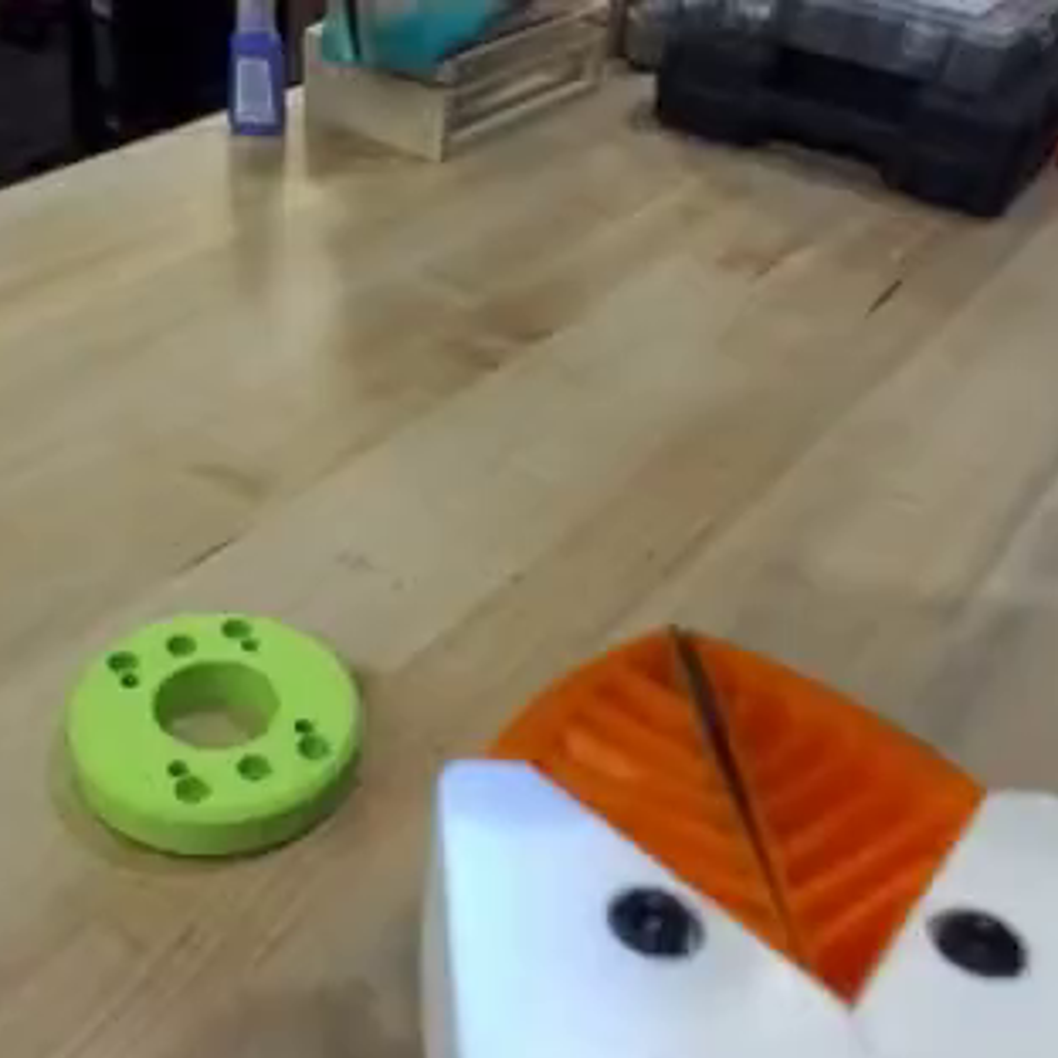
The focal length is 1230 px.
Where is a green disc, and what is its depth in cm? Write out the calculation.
Position in the image: (211, 710)
Edges: (69, 734), (357, 734)
Apparent size = 357 - 69 = 288 px
Real size: about 8.6 cm
Depth = focal length * real size / apparent size = 1230 * 8.6 / 288 = 36.7 cm
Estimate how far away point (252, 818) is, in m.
0.350
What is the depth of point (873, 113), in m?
0.746
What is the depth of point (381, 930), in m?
0.345
